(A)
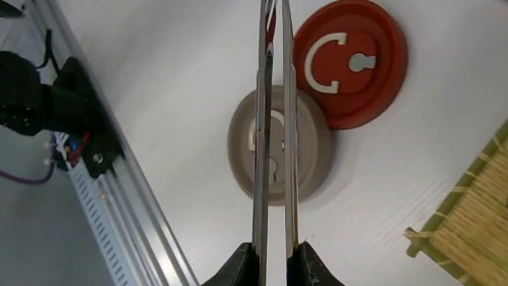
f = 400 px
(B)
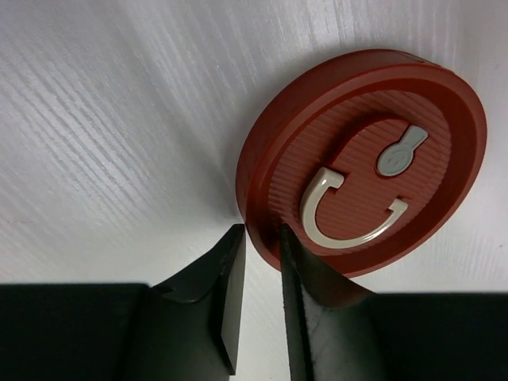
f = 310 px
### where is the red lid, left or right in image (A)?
right

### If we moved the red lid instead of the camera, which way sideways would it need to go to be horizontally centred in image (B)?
left

